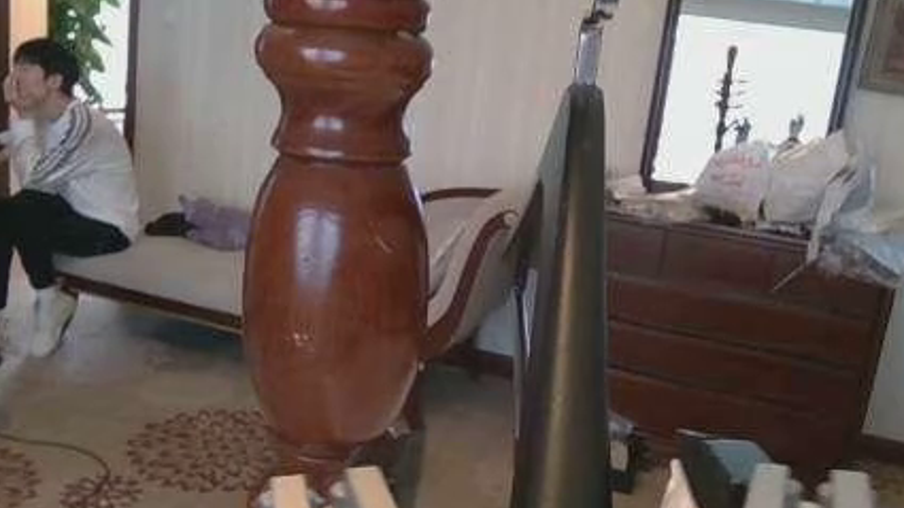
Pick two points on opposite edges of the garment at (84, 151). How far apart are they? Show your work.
True size ≈ 35.2 cm
Edges: (62, 197), (104, 113)
Size in pixels = √((104 − 62)² + (197 − 113)²) = 94 px
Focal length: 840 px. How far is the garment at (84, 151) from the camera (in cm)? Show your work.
Depth = focal length × true size ÷ size in pixels = 840 × 35.2 ÷ 94 = 314.6 cm
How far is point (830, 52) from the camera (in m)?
3.041
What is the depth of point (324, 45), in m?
0.319
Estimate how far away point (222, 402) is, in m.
2.982
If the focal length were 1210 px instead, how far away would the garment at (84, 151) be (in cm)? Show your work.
Depth = focal length × true size ÷ size in pixels = 1210 × 35.2 ÷ 94 = 453.1 cm
